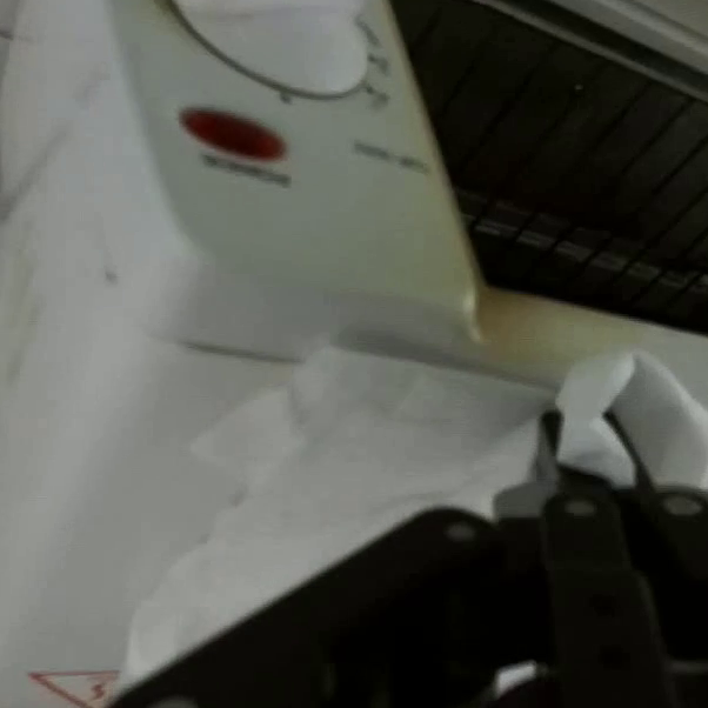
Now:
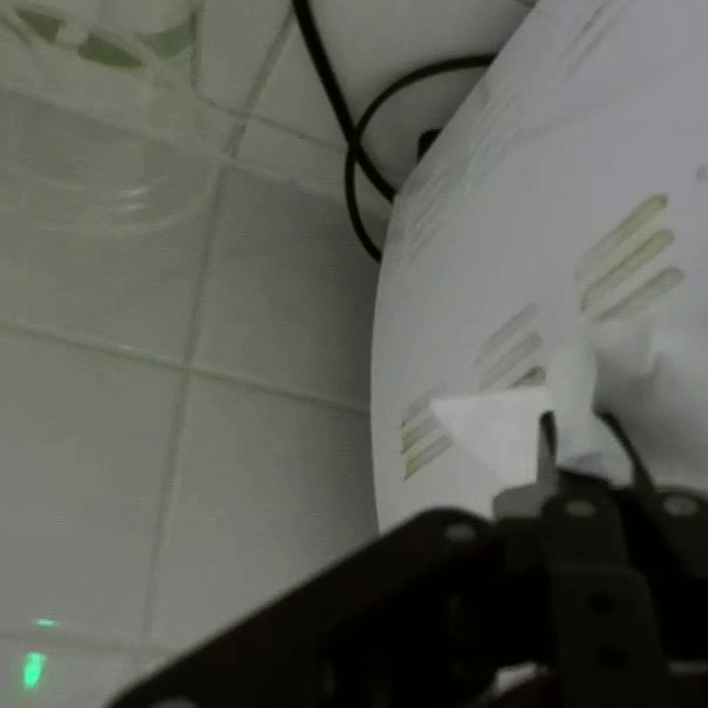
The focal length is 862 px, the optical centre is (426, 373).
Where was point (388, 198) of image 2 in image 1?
out of view
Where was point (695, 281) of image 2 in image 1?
[48, 308]
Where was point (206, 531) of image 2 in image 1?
out of view
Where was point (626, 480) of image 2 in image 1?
on the gripper
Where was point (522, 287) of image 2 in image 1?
out of view
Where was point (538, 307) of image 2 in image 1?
out of view
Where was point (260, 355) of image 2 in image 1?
out of view
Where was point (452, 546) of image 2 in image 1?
on the gripper
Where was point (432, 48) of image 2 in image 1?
out of view
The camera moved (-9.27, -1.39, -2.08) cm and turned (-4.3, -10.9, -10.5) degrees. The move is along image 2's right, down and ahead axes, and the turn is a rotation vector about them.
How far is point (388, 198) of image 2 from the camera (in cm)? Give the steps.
Match in image 1: out of view, so can't triangulate
Estimated depth ≈ 41.1 cm
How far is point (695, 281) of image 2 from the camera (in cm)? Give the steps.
Match in image 1: (48, 308)
Lens distortion: small
With the camera's turn undone = (48, 308) rotated by (4.3, 10.9, 10.5) degrees = (249, 198)
Parallax in x = 249 − 695 = -446 px
Pixels from centre = 249 − 426 = -177 px
Depth = (focal length × move right − pixels from centre × move ahead) ÷ parallax = (862 × (-9.27) − (-177) × (-2.08)) ÷ (-446) = (-7990.74 − 368.16) ÷ (-446) = -8358.9 ÷ (-446) = 18.7 cm
